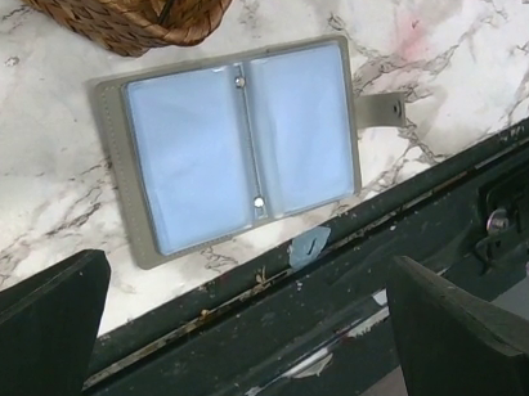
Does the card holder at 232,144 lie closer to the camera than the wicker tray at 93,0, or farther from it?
farther
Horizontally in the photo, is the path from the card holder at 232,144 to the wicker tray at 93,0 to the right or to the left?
left
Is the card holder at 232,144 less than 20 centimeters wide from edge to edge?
Yes.
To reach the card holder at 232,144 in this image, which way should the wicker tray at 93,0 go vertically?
down
